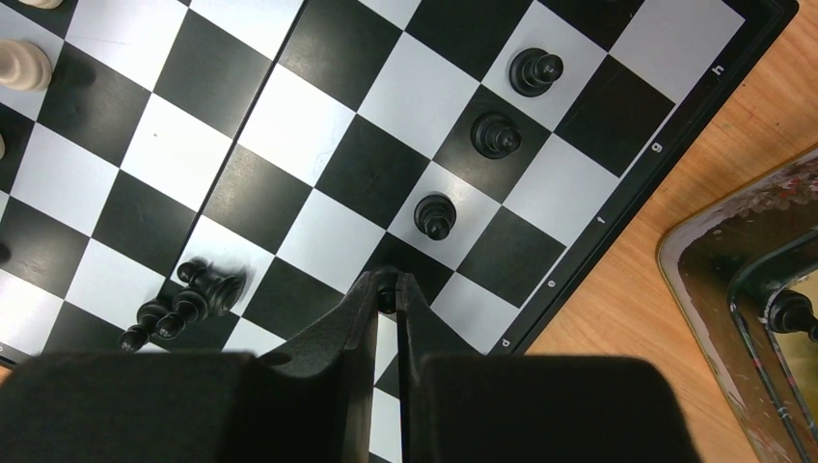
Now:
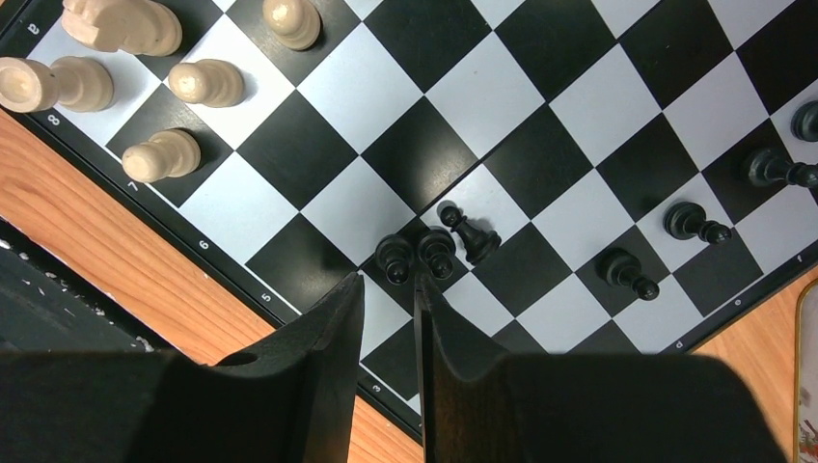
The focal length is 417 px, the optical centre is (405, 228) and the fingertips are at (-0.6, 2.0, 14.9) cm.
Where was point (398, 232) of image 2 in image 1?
[155, 298]
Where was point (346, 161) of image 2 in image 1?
[82, 248]
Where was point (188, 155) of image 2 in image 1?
out of view
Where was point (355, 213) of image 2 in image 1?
[108, 296]
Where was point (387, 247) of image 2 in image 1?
[140, 315]
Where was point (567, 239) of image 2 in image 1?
[321, 263]
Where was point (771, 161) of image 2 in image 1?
[487, 133]
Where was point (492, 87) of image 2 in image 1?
[175, 143]
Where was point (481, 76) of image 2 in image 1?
[162, 136]
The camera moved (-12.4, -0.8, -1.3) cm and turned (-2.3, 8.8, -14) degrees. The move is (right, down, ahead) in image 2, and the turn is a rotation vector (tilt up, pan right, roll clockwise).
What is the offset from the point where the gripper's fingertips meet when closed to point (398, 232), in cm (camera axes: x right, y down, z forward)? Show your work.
Same point in image 1: (155, 298)
Lens distortion: small
Without the rotation = (155, 298) rotated by (2.3, -8.8, 14) degrees = (51, 210)
Parallax in x = 51 - 398 = -347 px
Pixels from centre = 51 - 405 = -354 px
Depth = (focal length × move right - pixels from centre × move ahead) / parallax = (417 × (-12.4) - (-354) × (-1.3)) / (-347) = (-5170.8 - 460.2) / (-347) = -5631 / (-347) = 16.2 cm
Right of the camera = (x - centre x) × depth / focal length = (398 - 405) × 16.2 / 417 = -0.3 cm
Down from the camera = (y - centre y) × depth / focal length = (232 - 228) × 16.2 / 417 = 0.2 cm
Offset = (right, down, depth) - fingertips = (-0.3, 0.2, 16.2) - (-0.6, 2.0, 14.9) = (0.3, -1.8, 1.3) cm
Between the fingers? no
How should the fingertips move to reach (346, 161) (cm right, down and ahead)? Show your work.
Same point in image 1: (82, 248)
Lens distortion: small
Without the rotation = (82, 248) rotated by (2.3, -8.8, 14) degrees = (-28, 134)
Parallax in x = -28 - 346 = -374 px
Pixels from centre = -28 - 405 = -433 px
Depth = (focal length × move right - pixels from centre × move ahead) / parallax = (417 × (-12.4) - (-433) × (-1.3)) / (-374) = (-5170.8 - 562.9) / (-374) = -5733.7 / (-374) = 15.3 cm
Right of the camera = (x - centre x) × depth / focal length = (346 - 405) × 15.3 / 417 = -2.2 cm
Down from the camera = (y - centre y) × depth / focal length = (161 - 228) × 15.3 / 417 = -2.5 cm
Offset = (right, down, depth) - fingertips = (-2.2, -2.5, 15.3) - (-0.6, 2.0, 14.9) = (-1.6, -4.5, 0.4) cm
Between the fingers? no
